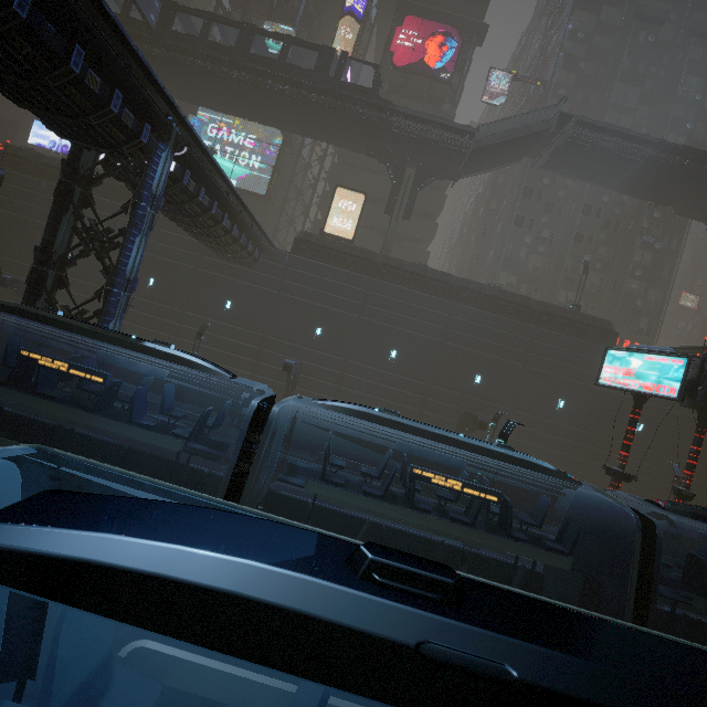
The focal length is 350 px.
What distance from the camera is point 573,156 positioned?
1086 inches

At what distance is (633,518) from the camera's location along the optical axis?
733cm

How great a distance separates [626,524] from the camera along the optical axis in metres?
7.45

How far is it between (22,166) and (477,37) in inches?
1666

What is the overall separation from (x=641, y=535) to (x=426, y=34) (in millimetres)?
43797

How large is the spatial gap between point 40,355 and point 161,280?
65.4 feet

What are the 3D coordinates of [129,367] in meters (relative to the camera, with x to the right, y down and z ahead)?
(-5.93, 0.37, 9.38)

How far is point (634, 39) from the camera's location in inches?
1373

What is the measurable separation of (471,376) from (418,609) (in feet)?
81.1

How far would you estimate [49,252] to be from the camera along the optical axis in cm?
1172

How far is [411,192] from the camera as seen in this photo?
28484mm

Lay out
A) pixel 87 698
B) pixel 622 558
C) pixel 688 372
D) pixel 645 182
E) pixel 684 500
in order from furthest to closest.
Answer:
1. pixel 645 182
2. pixel 684 500
3. pixel 688 372
4. pixel 622 558
5. pixel 87 698

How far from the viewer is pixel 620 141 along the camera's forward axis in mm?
25562

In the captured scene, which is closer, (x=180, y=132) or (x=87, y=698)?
(x=87, y=698)

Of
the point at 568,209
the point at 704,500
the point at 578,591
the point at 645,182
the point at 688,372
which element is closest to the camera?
the point at 578,591

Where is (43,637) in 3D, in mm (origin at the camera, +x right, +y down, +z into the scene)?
(-6283, 5768, 7168)

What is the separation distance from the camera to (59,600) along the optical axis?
1.29m

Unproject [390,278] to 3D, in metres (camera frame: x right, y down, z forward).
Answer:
(2.66, -5.35, 25.38)

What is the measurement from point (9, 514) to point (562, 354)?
1106 inches

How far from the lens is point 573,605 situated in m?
8.17

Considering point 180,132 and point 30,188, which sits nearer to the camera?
point 180,132

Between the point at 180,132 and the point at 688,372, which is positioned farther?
the point at 180,132

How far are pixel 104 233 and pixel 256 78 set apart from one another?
20847 millimetres
